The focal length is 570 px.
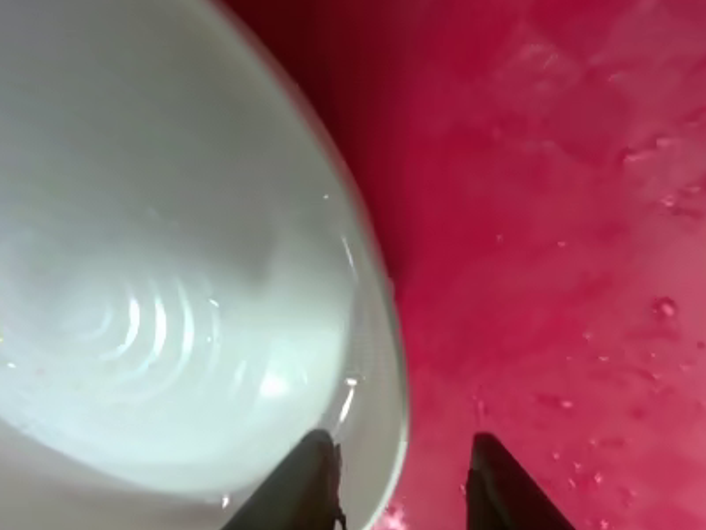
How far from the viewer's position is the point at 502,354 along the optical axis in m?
0.12

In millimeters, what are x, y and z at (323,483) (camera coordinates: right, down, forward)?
(-4, 33, 87)

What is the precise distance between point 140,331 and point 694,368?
123mm

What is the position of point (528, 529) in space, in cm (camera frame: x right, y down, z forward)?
(1.9, 2.9, 6.2)

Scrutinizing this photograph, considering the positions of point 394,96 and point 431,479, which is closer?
point 394,96

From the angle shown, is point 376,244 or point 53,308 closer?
point 376,244

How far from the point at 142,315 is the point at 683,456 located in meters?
0.13

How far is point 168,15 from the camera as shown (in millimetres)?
100

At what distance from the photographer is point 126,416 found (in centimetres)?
16.3

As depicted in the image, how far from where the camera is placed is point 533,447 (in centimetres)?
12.9

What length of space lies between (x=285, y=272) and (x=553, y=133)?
0.196 ft

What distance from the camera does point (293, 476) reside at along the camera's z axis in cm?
7.6

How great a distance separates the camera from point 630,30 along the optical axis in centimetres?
8.1

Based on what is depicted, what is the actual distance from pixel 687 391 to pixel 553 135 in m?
0.06

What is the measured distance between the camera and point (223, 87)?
0.10 meters

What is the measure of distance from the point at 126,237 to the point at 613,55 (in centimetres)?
10.3

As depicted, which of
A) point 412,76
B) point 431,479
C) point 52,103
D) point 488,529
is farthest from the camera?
point 431,479

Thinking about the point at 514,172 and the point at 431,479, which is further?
the point at 431,479

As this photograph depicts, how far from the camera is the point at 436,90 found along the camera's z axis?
95 millimetres

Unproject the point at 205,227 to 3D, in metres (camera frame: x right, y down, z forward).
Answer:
(-0.030, -0.008, 0.121)

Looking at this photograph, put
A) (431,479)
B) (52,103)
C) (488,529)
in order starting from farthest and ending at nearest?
(431,479) → (52,103) → (488,529)

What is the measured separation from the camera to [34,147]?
0.12 m
